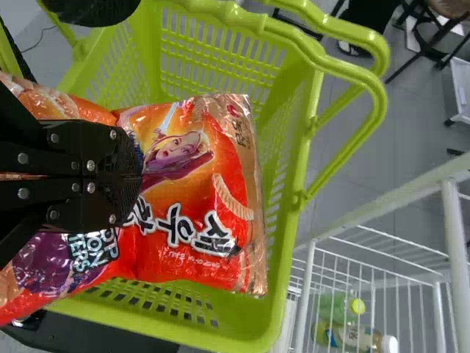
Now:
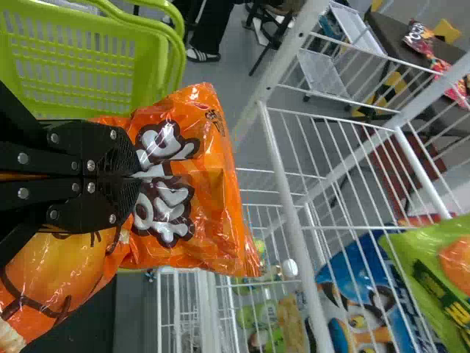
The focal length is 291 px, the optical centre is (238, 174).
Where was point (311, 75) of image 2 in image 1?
[463, 93]
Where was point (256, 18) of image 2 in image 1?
[412, 17]
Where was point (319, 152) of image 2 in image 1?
hidden
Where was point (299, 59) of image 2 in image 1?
[455, 73]
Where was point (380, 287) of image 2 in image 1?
out of view
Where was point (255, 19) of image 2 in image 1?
[409, 18]
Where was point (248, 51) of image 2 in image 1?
[391, 55]
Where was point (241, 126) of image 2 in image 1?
[402, 197]
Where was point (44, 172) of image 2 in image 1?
on the gripper
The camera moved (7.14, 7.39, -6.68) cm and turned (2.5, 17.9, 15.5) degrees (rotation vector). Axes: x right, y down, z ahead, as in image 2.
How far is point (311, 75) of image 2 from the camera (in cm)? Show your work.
Match in image 1: (463, 93)
Lens distortion: small
With the camera's turn undone = (463, 93) rotated by (-2.5, -17.9, -15.5) degrees = (320, 81)
Disparity in x = 320 - 311 = 9 px, too small to triangulate
Depth by eye: about 214.0 cm
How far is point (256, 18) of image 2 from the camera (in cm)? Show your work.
Match in image 1: (412, 17)
Lens distortion: small
With the camera's turn undone = (412, 17) rotated by (-2.5, -17.9, -15.5) degrees = (265, 23)
Disparity in x = 265 - 256 = 9 px, too small to triangulate
Depth by eye: about 248.7 cm
